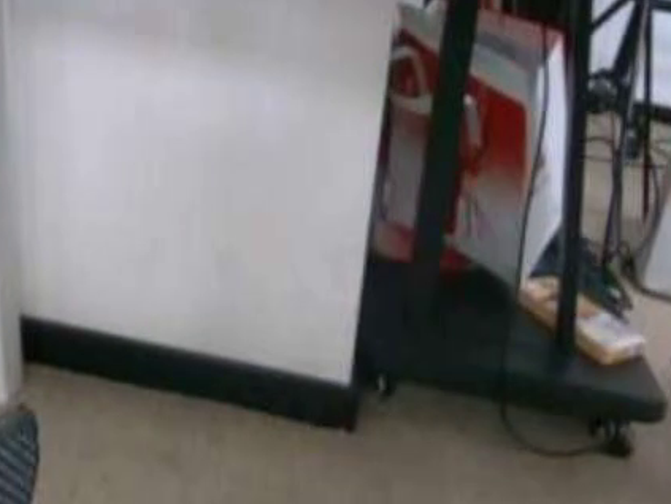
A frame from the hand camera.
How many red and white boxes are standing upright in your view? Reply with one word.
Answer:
One
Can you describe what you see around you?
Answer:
I see a plain white panel with a black strip along its bottom edge, standing on a beige floor. To the right is a black frame with a low base on casters, holding a large red and white item and a smaller long yellowish one. Cables and other dark equipment are visible in the background.
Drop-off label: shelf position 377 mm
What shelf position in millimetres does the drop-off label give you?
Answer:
The label gives a shelf position of 377 mm.
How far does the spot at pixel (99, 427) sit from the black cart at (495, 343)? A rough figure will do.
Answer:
54 cm
